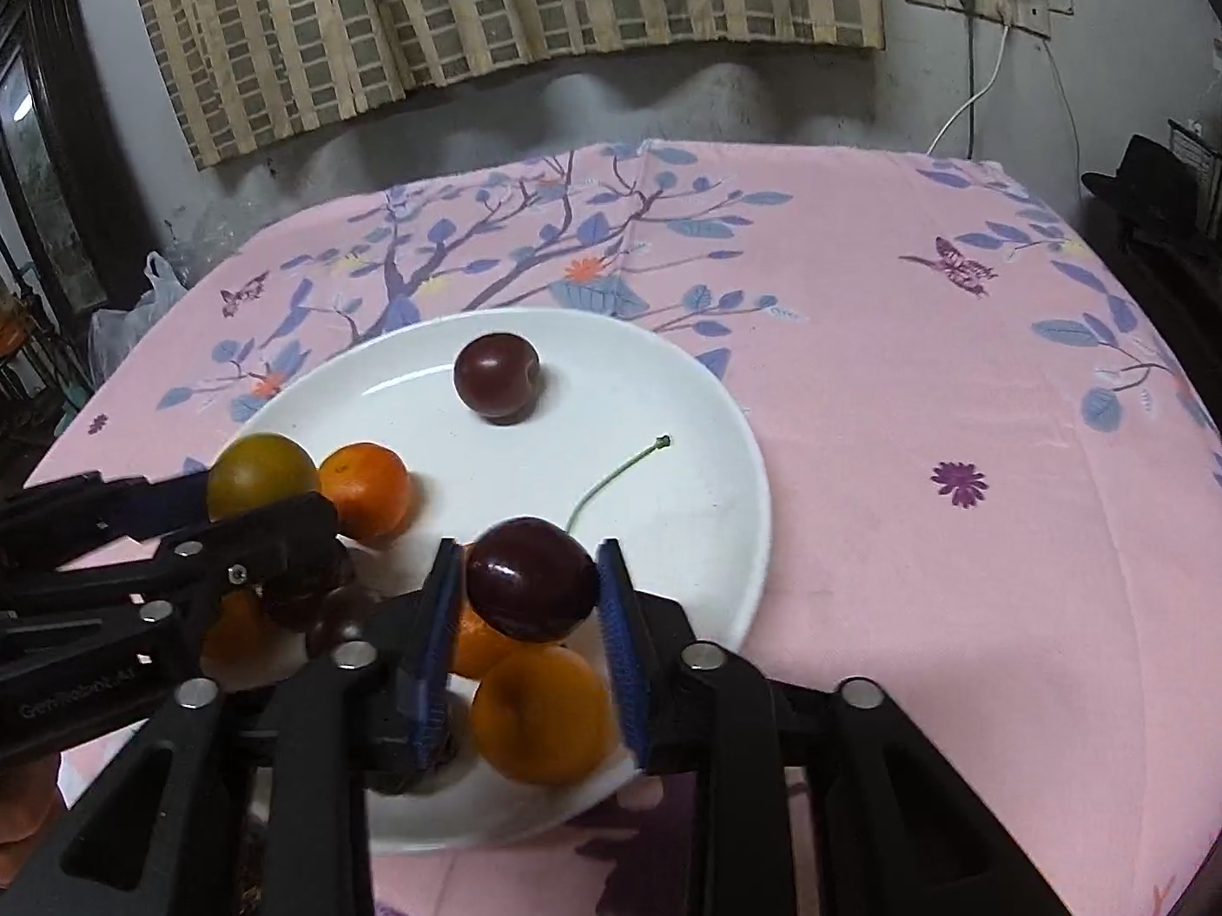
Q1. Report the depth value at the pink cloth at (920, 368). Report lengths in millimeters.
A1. approx. 219 mm

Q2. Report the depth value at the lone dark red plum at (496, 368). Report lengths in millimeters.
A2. approx. 241 mm

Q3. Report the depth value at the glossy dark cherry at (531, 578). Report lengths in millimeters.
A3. approx. 104 mm

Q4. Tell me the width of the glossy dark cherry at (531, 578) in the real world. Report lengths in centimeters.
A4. approx. 2.6 cm

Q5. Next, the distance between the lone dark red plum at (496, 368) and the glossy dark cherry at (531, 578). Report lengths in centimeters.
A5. approx. 14.9 cm

